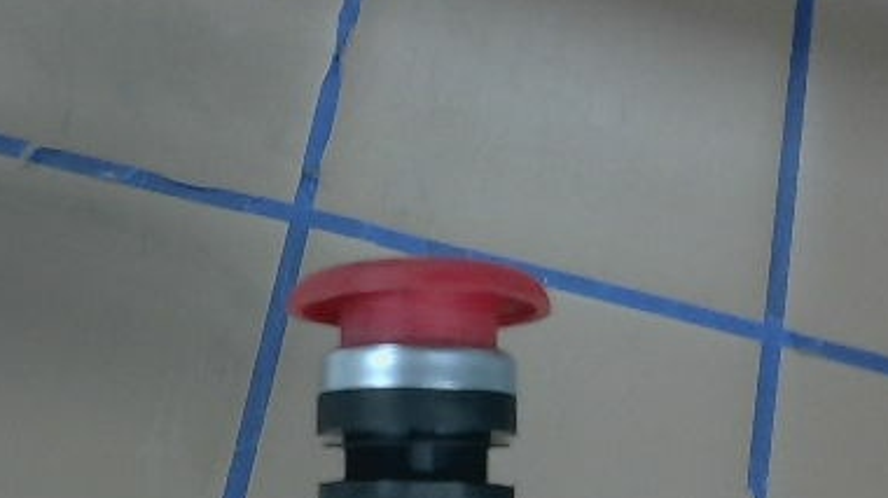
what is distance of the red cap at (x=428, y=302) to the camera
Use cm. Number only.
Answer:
15.4
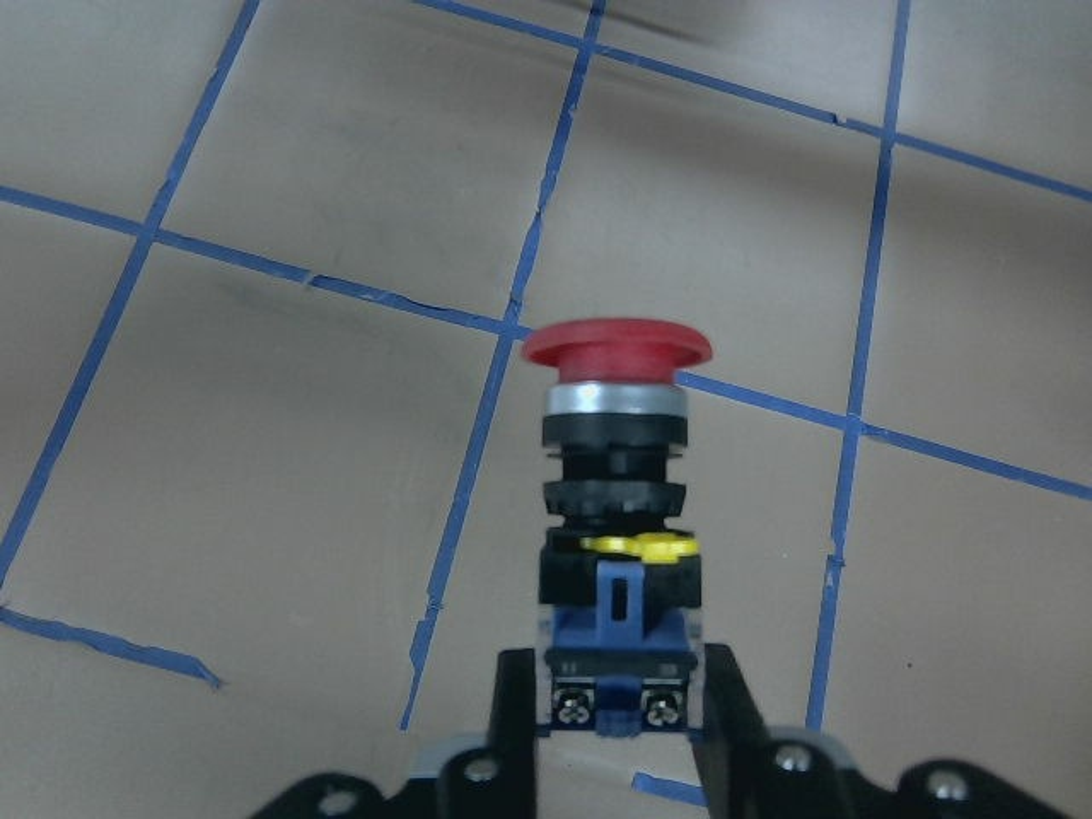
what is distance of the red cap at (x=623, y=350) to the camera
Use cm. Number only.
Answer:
15.4
